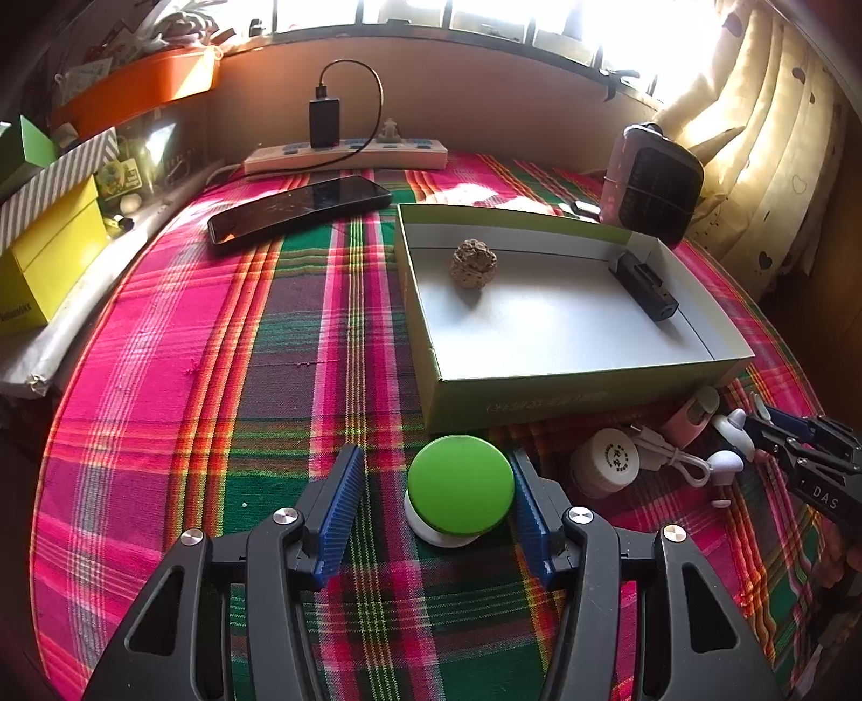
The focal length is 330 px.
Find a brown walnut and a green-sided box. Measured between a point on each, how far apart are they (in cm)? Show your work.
Brown walnut: pixel (473, 265), depth ~ 18.3 cm
Green-sided box: pixel (544, 402), depth ~ 13.0 cm
Gap in the image plane ~ 7.6 cm
Depth gap = 18.3 - 13.0 = 5.3 cm
Total distance = sqrt(gap in the image plane**2 + depth gap**2) = sqrt(7.6**2 + 5.3**2) = 9.3 cm
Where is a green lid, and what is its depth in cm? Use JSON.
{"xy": [460, 485], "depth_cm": 9.5}
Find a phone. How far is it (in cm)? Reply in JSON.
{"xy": [299, 211], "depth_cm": 23.4}
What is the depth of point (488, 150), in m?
0.48
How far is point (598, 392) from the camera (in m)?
0.13
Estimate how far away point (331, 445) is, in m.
0.13
